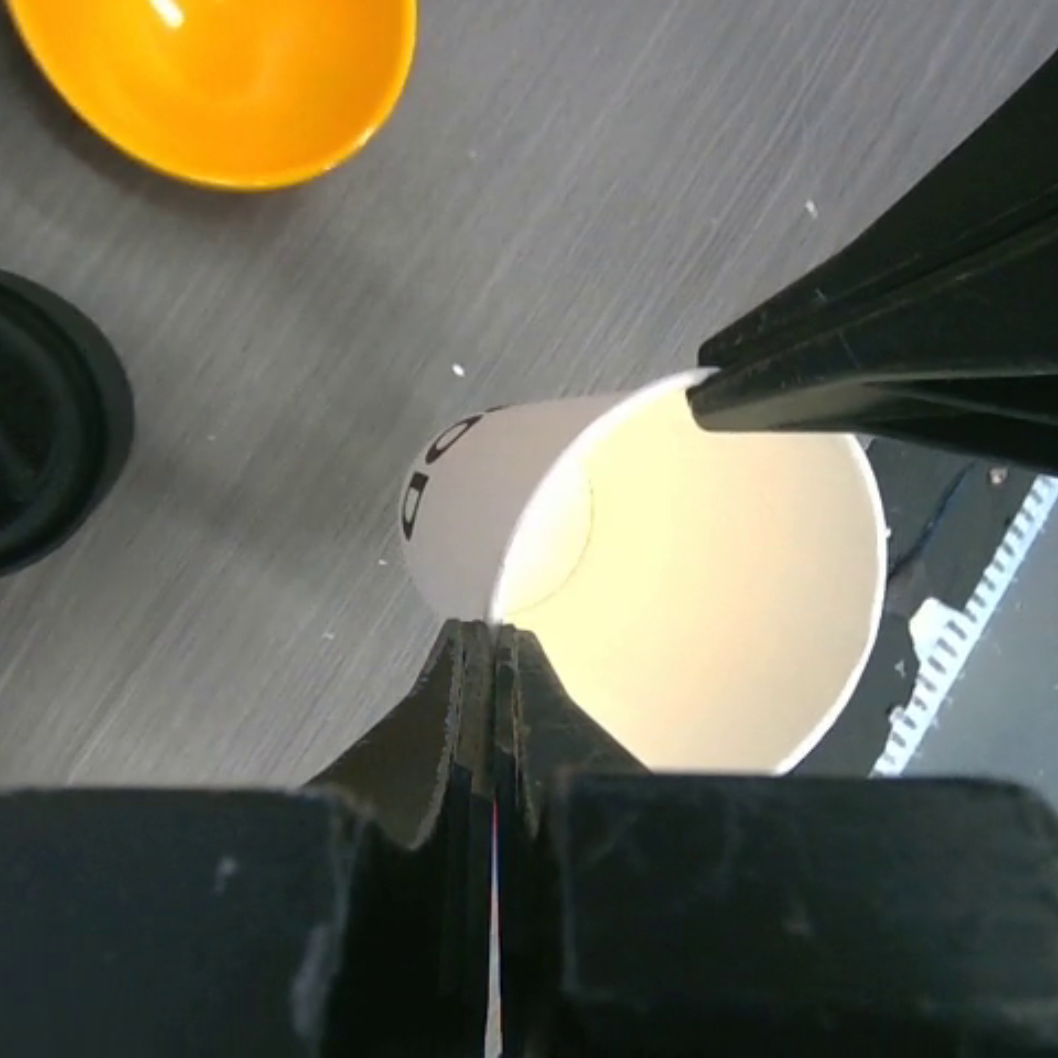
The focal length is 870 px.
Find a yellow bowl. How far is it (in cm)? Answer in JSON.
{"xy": [230, 93], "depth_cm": 27.4}
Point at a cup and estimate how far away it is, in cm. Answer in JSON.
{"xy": [691, 571], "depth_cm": 21.6}
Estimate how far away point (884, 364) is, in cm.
12.4
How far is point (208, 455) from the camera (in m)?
0.308
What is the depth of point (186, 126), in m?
0.265
